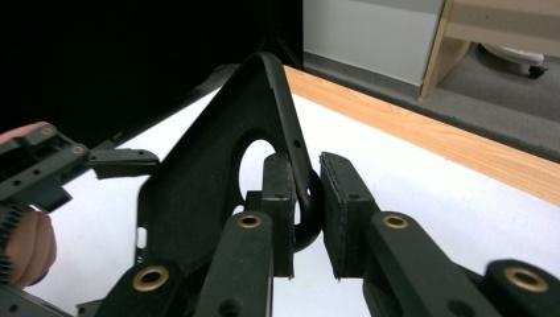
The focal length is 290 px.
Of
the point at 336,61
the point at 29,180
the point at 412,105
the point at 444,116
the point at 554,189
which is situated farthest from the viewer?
the point at 336,61

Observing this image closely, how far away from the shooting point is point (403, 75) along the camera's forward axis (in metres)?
1.463

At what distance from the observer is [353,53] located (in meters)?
1.581

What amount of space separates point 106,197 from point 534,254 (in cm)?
49.7

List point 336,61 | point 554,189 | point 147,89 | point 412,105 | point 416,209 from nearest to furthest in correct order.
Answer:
point 416,209, point 554,189, point 147,89, point 412,105, point 336,61

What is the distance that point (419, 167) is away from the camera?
369mm

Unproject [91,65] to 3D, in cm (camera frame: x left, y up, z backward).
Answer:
(68.9, 34.6, -104.8)

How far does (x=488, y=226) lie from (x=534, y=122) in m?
1.373

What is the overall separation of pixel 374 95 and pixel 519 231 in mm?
1339

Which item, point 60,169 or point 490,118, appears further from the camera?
point 490,118

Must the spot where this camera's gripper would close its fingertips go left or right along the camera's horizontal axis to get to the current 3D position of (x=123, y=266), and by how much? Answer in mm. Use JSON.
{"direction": "left", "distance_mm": 180}

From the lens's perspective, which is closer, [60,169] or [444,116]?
[60,169]

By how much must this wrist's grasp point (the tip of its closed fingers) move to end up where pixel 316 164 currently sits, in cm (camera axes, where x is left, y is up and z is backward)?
(-4.2, 0.1, -27.8)

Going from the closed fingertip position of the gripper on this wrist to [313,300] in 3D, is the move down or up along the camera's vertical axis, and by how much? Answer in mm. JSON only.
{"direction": "down", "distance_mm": 126}

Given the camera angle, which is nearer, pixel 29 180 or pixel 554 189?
pixel 29 180

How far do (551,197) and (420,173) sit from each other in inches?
5.90

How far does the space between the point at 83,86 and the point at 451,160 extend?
120.7cm

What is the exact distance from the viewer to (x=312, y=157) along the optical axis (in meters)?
0.401

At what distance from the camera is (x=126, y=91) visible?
119.7 centimetres

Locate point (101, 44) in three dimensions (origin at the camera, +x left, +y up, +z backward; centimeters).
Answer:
(65.1, 42.2, -104.2)

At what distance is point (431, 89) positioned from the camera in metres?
1.505

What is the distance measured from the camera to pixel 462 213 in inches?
12.46

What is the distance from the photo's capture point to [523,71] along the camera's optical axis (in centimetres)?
154.6

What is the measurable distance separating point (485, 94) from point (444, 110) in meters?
0.257

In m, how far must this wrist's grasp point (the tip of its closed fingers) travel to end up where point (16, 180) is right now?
0.164

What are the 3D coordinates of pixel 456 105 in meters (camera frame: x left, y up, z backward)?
(-0.890, 0.272, -1.426)

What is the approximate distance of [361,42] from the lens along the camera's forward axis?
1.509 m
